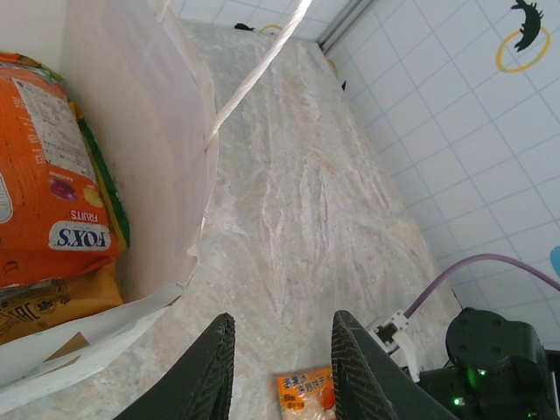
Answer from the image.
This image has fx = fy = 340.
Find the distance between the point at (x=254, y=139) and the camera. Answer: About 546 millimeters
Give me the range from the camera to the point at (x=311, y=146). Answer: About 624 millimeters
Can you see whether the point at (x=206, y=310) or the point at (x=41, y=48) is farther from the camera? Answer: The point at (x=206, y=310)
